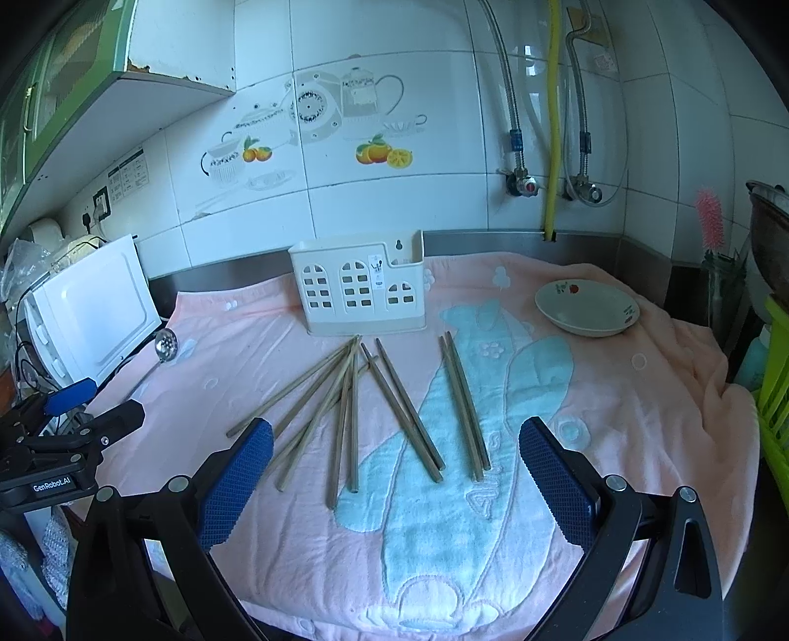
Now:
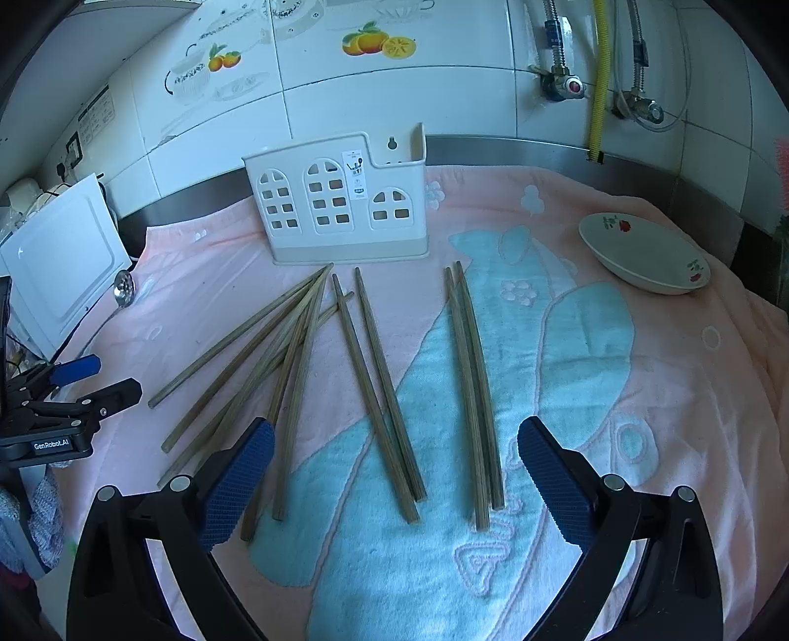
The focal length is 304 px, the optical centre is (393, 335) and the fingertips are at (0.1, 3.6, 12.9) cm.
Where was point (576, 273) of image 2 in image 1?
[533, 332]
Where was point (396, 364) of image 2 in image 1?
[415, 399]
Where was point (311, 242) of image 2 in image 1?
[341, 319]
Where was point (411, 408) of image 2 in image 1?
[428, 422]
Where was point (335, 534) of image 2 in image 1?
[392, 495]
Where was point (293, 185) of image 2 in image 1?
[330, 277]
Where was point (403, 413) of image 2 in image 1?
[424, 425]
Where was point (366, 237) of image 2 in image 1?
[382, 316]
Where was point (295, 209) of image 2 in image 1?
[330, 294]
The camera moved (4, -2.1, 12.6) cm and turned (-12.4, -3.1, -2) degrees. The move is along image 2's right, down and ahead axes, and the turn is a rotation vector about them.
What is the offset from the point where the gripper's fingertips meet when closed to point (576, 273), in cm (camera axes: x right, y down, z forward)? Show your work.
In image 1: (533, 332)
Lens distortion: too large to triangulate
Estimated depth ≈ 27.8 cm
Right of the camera ≈ 19.5 cm
Down from the camera ≈ -6.6 cm
Offset = (right, down, depth) - fingertips = (19.5, -6.6, 27.8) - (0.1, 3.6, 12.9) = (19.4, -10.2, 14.9) cm
Between the fingers? no
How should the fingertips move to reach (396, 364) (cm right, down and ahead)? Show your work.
In image 1: (415, 399)
Lens distortion: small
With the camera's turn undone = (415, 399) rotated by (12.4, 3.1, 2) degrees = (430, 333)
Disparity in x = 430 - 396 = 34 px
Pixels from centre = 430 - 393 = 37 px
Depth = (focal length · move right - pixels from centre · move ahead) / disparity = (304 · 4 - 37 · 12.6) / 34 = (1216 - 466.2) / 34 = 749.8 / 34 = 22.1 cm
Right of the camera = (x - centre x) · depth / focal length = (396 - 393) · 22.1 / 304 = 0.2 cm
Down from the camera = (y - centre y) · depth / focal length = (364 - 335) · 22.1 / 304 = 2.1 cm
Offset = (right, down, depth) - fingertips = (0.2, 2.1, 22.1) - (0.1, 3.6, 12.9) = (0.1, -1.5, 9.2) cm
Between the fingers? no
